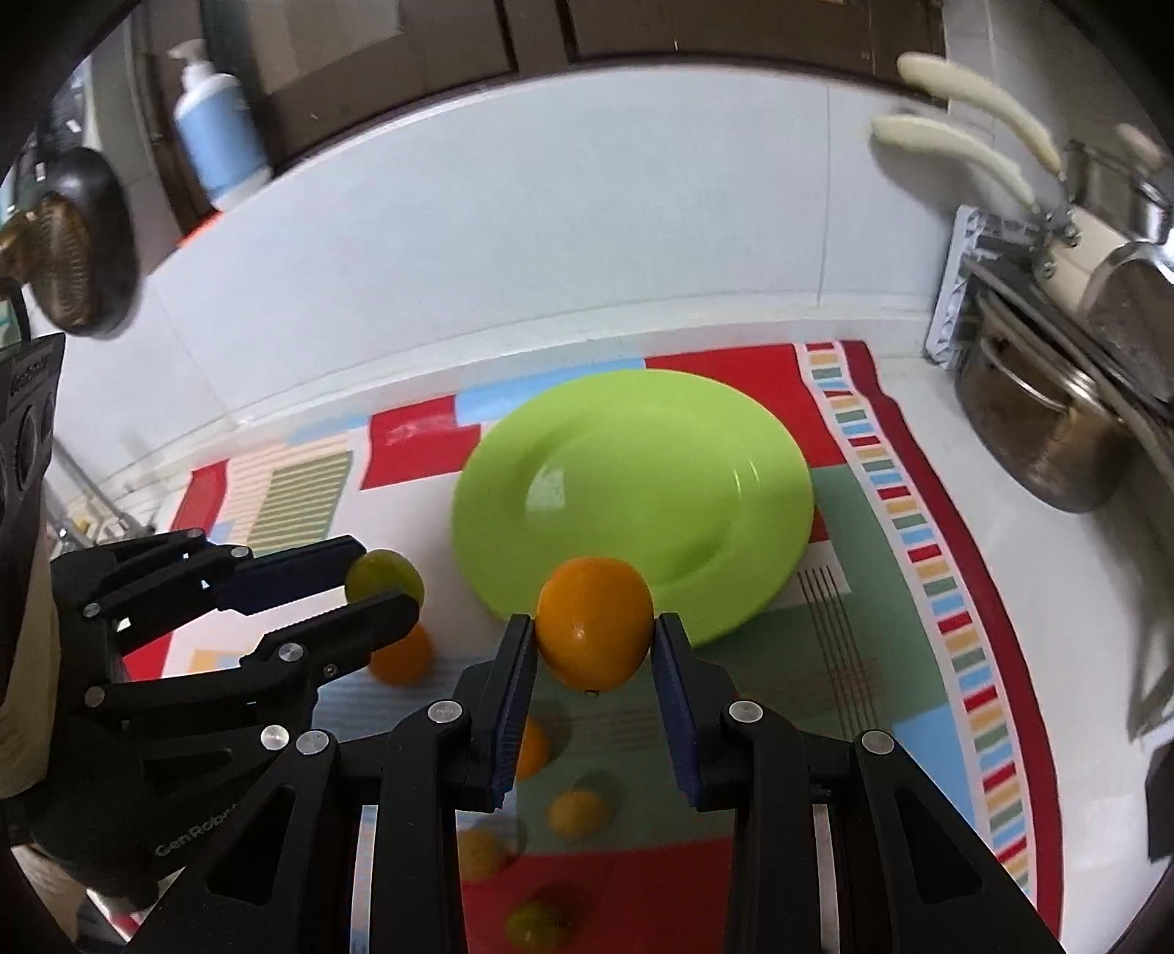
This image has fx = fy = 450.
> Quick check: width of the orange-yellow fruit near (593, 621)?
29 millimetres
> Of the yellow-green fruit near (376, 571) and the orange-yellow fruit near (593, 621), which lies nearer to the camera?
the orange-yellow fruit
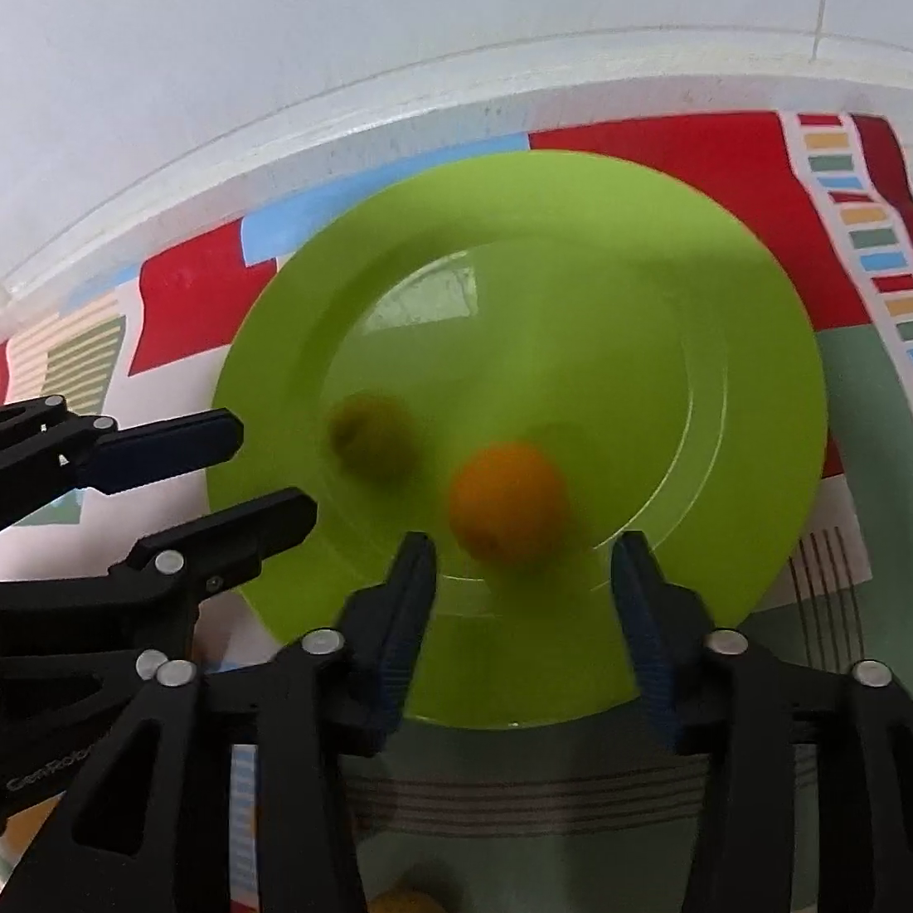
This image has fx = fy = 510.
> Of the orange-yellow fruit near (508, 509) and the green plate, which lies nearer to the camera?
the orange-yellow fruit
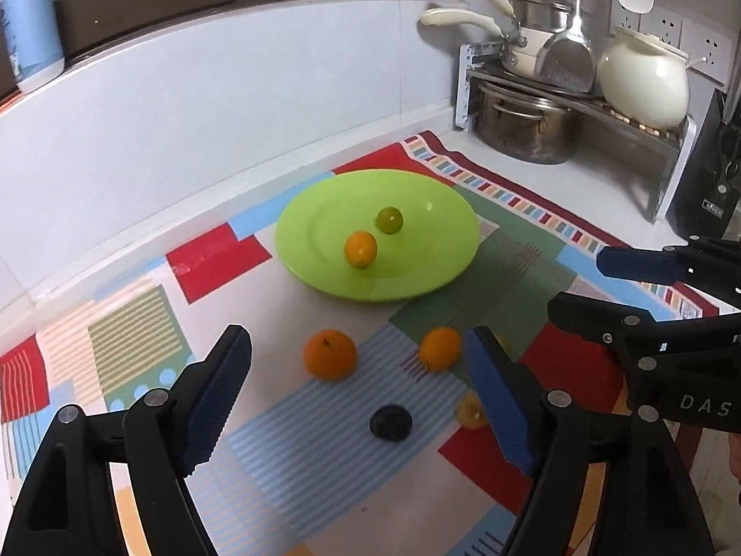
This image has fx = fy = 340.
> Of the orange-yellow fruit near (329, 353) and the green plate, which lies nearer to the camera?
the orange-yellow fruit
